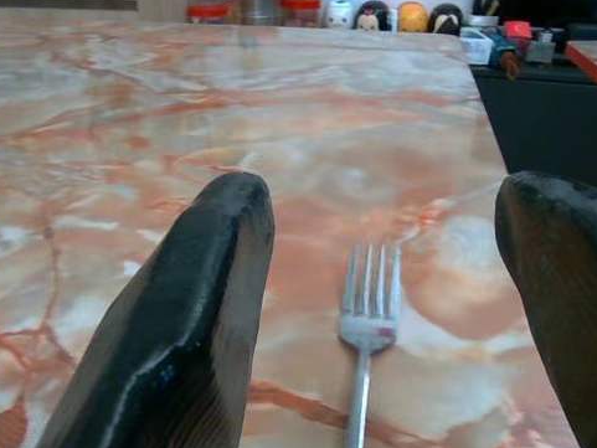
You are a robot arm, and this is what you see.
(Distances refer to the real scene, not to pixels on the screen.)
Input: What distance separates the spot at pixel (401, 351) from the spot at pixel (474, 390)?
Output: 0.03 metres.
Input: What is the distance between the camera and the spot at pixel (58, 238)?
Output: 0.26 metres.
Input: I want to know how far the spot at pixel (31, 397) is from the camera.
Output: 0.17 metres.
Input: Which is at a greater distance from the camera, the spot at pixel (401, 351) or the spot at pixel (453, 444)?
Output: The spot at pixel (401, 351).
